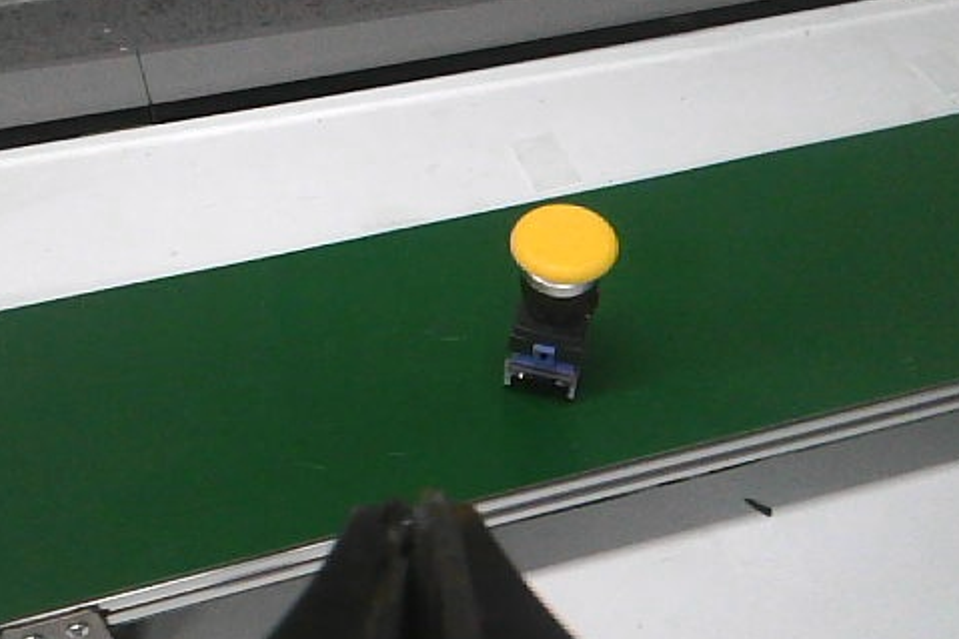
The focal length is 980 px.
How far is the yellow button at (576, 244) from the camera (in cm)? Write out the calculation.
True size ≈ 3.8 cm
Edges: (511, 244), (619, 244)
Apparent size = 619 - 511 = 108 px
Depth = focal length × true size / apparent size = 980 × 3.8 / 108 = 34.5 cm
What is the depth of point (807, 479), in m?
0.455
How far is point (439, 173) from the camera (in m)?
0.589
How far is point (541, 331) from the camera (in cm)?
36.8
